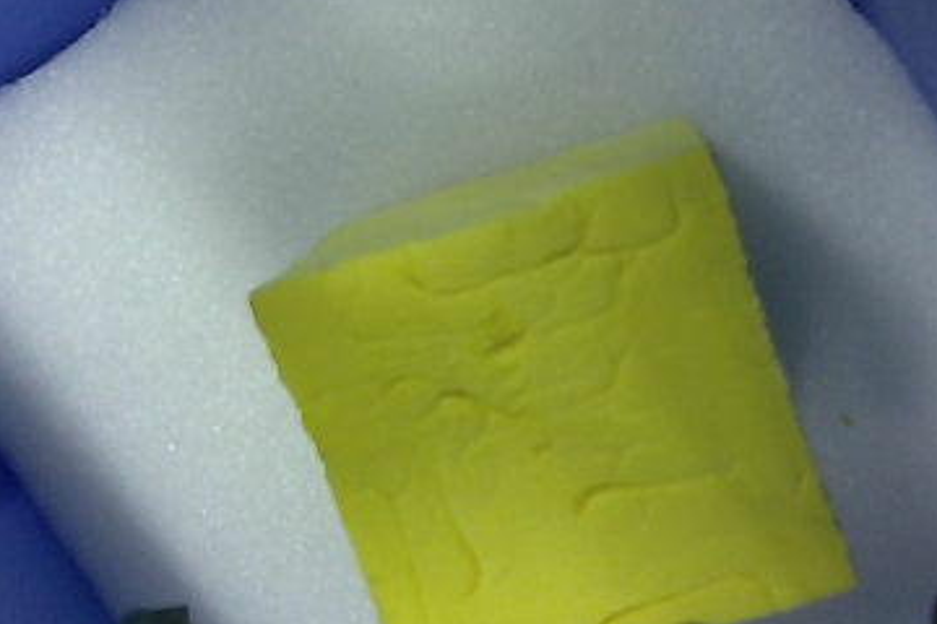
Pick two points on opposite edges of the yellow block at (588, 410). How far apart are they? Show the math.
Physical size ≈ 5.9 cm
Opposite edges: (337, 496), (774, 348)
Size in the image = √((774 − 337)² + (496 − 348)²) = 461 px
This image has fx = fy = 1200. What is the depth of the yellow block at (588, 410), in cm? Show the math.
Distance from the camera = focal length × physical size / size in the image = 1200 × 5.9 / 461 = 15.4 cm
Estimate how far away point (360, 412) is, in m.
0.15
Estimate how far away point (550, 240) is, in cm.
14.8
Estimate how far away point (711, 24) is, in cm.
19.7
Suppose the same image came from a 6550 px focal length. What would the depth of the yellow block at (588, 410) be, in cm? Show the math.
Distance from the camera = focal length × physical size / size in the image = 6550 × 5.9 / 461 = 83.8 cm
